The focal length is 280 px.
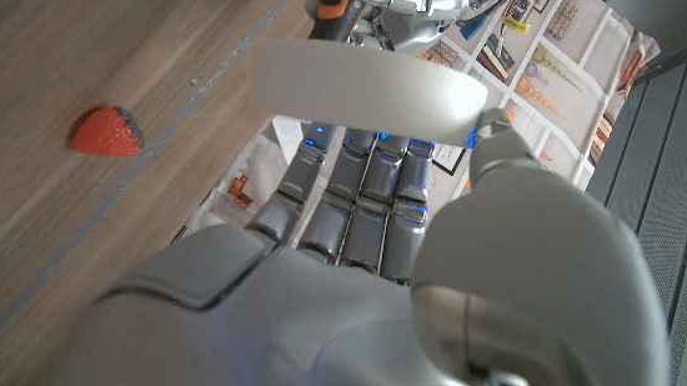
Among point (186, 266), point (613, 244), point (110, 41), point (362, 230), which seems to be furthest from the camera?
point (110, 41)

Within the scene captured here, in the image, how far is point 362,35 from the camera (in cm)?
28.6

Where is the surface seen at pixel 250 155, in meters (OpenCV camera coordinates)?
(-0.205, -0.077, 0.651)

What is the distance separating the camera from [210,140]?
49.1 centimetres

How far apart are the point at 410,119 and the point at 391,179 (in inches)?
1.72

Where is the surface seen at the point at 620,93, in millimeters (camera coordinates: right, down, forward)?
(907, -303, 830)

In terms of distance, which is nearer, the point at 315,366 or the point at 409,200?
the point at 315,366

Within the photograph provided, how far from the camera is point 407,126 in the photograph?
95mm

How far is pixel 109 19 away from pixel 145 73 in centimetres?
6.2

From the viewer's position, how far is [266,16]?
16.62 inches

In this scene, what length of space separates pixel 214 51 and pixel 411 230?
1.169ft

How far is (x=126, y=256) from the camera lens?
0.477 m

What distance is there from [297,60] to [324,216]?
58mm

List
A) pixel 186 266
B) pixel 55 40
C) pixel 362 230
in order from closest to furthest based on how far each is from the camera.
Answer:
pixel 186 266 → pixel 362 230 → pixel 55 40

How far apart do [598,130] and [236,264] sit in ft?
3.697

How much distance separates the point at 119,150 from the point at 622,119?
256.1 centimetres

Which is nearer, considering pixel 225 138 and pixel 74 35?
pixel 74 35

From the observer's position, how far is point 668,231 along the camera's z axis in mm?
1111

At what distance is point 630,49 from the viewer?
0.855 metres

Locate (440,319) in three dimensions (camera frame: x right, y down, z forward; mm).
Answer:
(18, 21, 48)

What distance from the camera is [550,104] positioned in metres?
0.788

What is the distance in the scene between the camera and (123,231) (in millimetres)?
428
